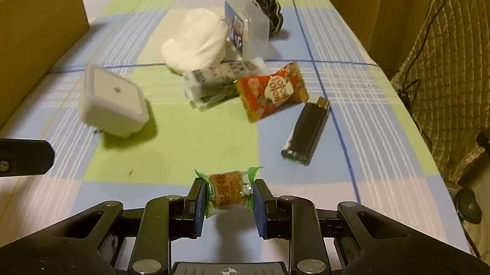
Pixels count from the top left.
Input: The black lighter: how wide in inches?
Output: 0.9 inches.
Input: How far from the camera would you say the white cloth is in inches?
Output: 12.1 inches.
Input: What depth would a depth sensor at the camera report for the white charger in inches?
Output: 8.5 inches.
